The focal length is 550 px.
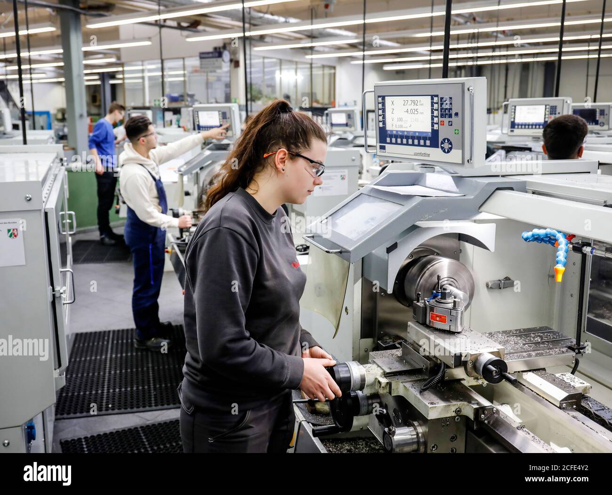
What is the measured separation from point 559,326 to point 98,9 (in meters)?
11.0

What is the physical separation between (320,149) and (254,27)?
8.72 m

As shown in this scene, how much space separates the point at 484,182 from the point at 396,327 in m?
0.62

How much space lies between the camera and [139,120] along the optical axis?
147 inches

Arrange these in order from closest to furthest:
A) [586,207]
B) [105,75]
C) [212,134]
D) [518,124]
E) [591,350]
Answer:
[586,207], [591,350], [212,134], [518,124], [105,75]

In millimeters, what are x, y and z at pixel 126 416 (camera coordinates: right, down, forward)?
(-1071, 1006, 3287)

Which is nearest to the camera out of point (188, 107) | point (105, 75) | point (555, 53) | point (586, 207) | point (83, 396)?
point (586, 207)

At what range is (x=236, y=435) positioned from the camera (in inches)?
53.9

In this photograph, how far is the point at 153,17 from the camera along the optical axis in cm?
815

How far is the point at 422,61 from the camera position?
17172 millimetres

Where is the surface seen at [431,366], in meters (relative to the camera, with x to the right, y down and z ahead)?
(0.37, 0.35, 1.60)

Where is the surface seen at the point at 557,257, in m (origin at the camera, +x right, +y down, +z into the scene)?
(0.61, 0.02, 1.34)

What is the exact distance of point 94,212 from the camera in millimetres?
8016

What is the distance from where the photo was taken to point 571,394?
150 centimetres

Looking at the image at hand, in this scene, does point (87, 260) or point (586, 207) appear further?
point (87, 260)

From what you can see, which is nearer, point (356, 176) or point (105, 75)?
point (356, 176)

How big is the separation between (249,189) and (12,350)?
1194 mm

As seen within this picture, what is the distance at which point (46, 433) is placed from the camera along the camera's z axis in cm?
254

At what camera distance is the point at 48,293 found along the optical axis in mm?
1968

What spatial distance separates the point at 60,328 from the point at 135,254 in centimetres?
188

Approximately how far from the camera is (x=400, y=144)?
2061mm

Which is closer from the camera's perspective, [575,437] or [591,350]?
[575,437]

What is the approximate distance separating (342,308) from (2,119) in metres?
6.73
